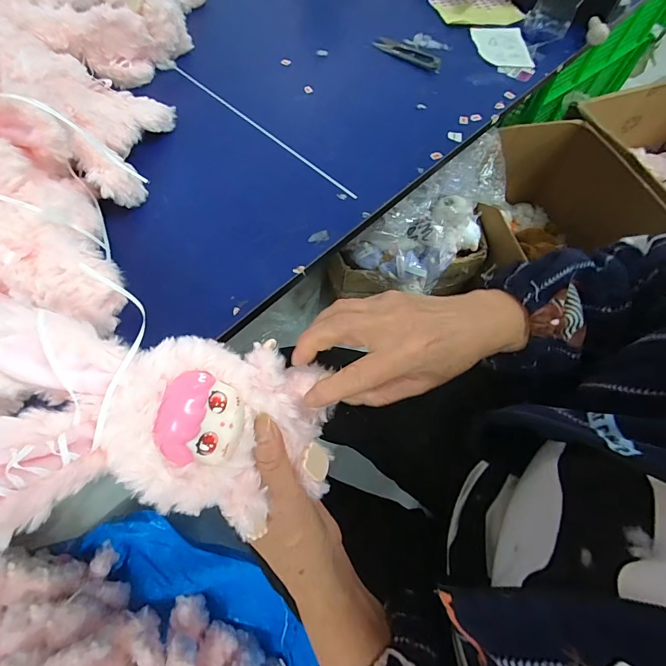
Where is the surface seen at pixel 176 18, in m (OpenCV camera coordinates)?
(-0.198, -0.398, 0.419)

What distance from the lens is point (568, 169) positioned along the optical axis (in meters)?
0.921

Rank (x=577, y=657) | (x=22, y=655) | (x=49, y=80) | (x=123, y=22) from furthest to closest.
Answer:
(x=22, y=655) → (x=123, y=22) → (x=49, y=80) → (x=577, y=657)

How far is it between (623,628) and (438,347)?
0.146 meters

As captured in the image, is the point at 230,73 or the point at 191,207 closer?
the point at 191,207

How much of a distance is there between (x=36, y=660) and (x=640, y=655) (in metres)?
0.736

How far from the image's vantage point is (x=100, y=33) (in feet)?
1.293

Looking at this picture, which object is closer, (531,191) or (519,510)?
(519,510)

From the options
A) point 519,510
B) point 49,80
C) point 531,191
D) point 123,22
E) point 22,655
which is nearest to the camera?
point 519,510

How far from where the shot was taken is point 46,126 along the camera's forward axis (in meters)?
0.276

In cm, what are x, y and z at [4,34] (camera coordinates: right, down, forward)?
(-36.3, -33.0, 35.1)

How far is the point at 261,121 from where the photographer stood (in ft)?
1.375

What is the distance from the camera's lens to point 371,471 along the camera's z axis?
20.64 inches

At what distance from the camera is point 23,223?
26.9 centimetres

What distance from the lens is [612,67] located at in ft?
3.395

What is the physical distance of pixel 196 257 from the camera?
0.345 meters

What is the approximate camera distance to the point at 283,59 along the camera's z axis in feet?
1.543

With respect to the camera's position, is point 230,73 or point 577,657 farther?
point 230,73

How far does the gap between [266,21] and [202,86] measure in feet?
0.539

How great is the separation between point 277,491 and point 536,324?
215 millimetres

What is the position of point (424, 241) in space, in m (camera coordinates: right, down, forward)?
(0.156, -0.164, 0.660)

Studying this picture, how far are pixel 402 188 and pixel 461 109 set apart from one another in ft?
0.496

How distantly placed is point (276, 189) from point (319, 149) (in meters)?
0.072
